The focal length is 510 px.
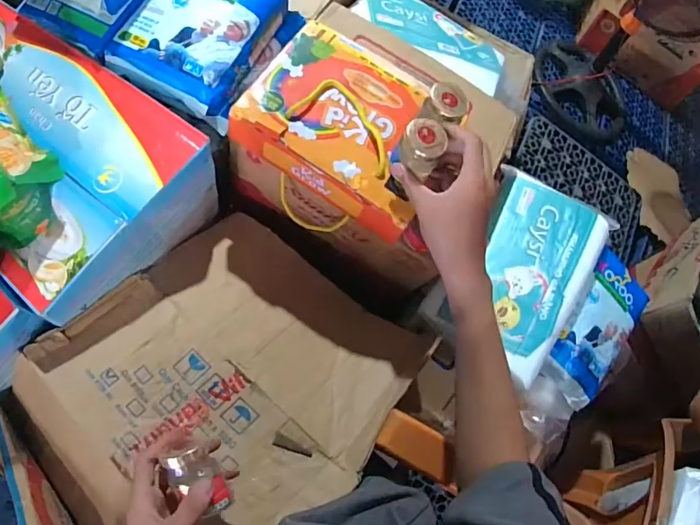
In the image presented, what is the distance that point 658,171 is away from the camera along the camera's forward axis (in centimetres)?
147.4

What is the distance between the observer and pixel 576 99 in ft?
4.82

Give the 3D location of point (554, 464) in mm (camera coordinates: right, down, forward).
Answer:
(543, 500, 1127)

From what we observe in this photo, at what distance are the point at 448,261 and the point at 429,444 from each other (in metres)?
0.22

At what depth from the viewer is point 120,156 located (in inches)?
21.04

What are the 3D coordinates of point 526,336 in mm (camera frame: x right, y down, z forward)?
(256, 106, 685)

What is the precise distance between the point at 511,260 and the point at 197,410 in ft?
1.59

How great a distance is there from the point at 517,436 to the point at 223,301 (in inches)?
15.80

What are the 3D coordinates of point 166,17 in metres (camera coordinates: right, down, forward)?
(-0.229, -0.325, 0.578)

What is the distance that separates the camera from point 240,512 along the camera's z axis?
0.51 metres

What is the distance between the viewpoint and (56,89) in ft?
1.80

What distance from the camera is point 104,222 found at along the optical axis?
1.661 feet

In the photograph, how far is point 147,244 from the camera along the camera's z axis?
582mm

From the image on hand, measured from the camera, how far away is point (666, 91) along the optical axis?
5.269 feet

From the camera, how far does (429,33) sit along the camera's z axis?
82.5 centimetres

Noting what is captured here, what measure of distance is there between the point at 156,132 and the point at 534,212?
0.57 meters
